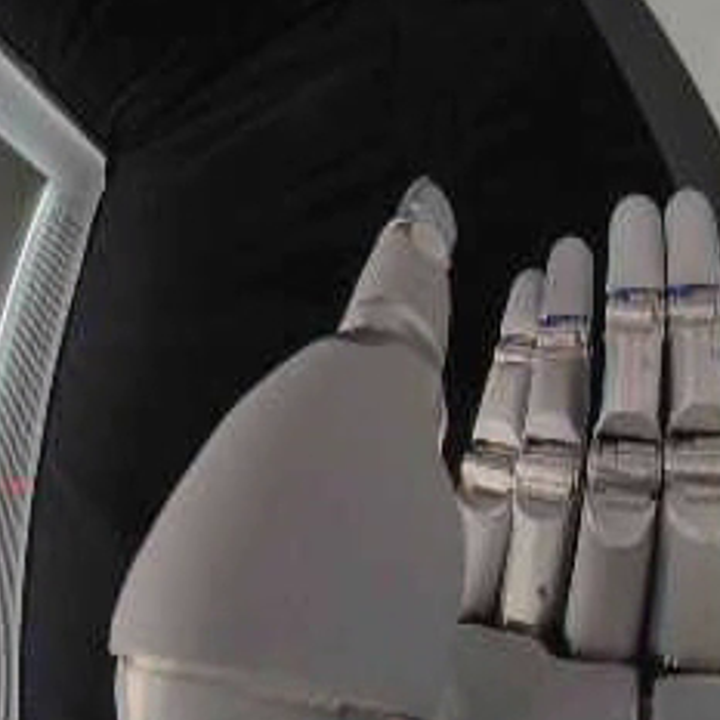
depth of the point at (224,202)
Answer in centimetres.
I'd estimate 108 cm.

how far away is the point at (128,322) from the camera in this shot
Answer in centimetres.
About 117 cm from the camera.

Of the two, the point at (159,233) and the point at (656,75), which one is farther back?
The point at (159,233) is farther.

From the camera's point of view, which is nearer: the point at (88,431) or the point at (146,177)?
The point at (88,431) is closer.

